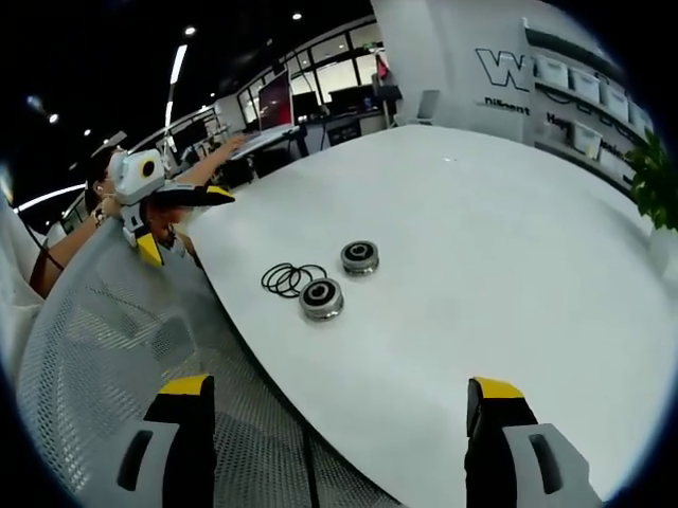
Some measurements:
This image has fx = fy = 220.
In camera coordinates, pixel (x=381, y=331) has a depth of 188 millimeters.
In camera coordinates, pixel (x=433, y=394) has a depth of 138 millimeters.
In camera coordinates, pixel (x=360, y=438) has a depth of 125 millimeters.
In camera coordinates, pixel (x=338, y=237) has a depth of 304 millimeters.
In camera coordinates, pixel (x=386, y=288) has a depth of 223 millimeters.
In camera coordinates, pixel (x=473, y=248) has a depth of 239 millimeters.
